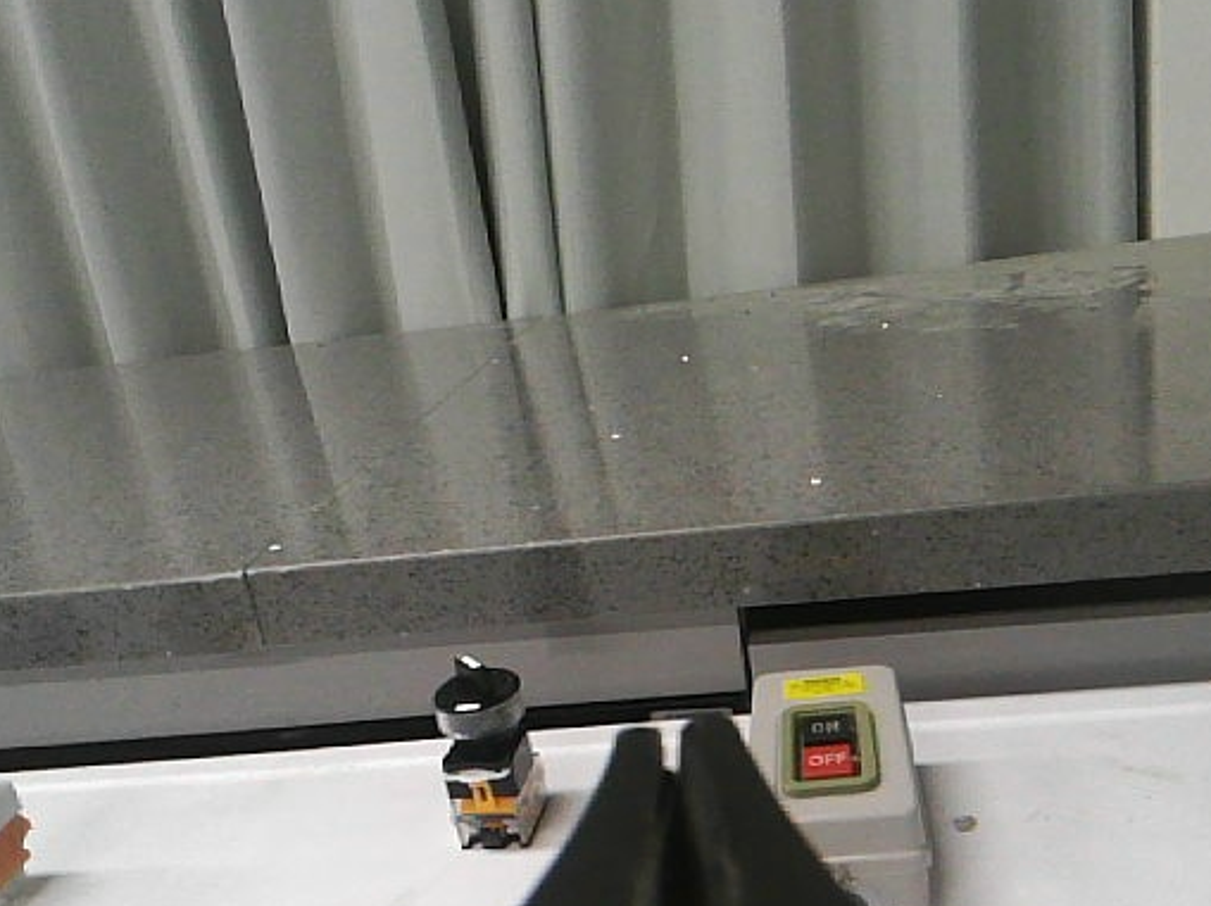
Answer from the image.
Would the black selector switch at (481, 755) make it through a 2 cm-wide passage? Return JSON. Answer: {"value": false}
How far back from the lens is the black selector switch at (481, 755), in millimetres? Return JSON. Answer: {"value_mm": 454}
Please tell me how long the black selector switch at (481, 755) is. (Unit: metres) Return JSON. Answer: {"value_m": 0.074}
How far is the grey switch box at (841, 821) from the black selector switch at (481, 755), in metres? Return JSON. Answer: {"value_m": 0.150}
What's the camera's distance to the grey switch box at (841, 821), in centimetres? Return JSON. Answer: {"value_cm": 37.6}
